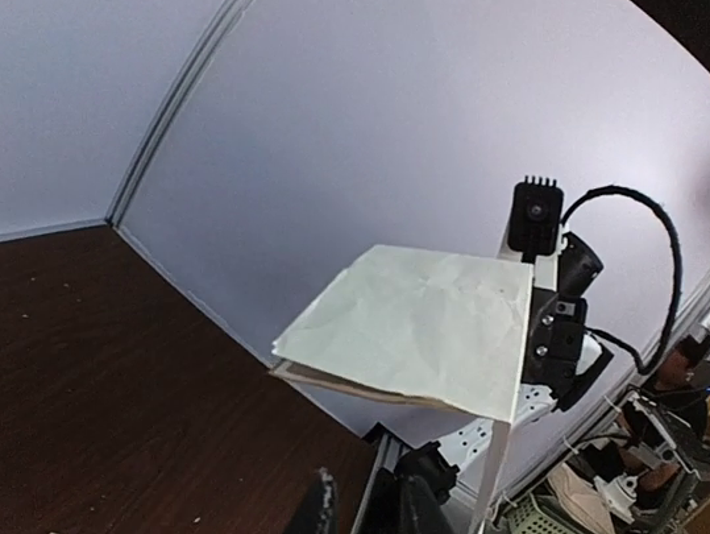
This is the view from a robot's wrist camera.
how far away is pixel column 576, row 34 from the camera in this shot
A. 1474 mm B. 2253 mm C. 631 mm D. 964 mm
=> C
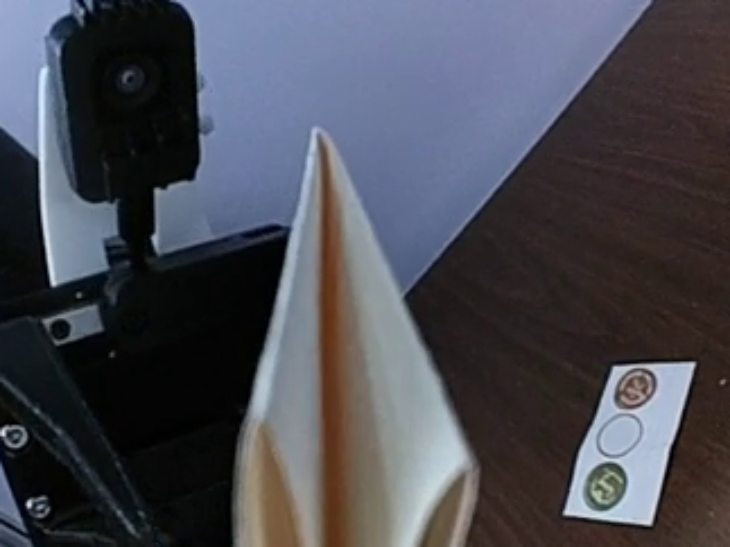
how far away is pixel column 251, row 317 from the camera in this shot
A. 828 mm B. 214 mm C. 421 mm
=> B
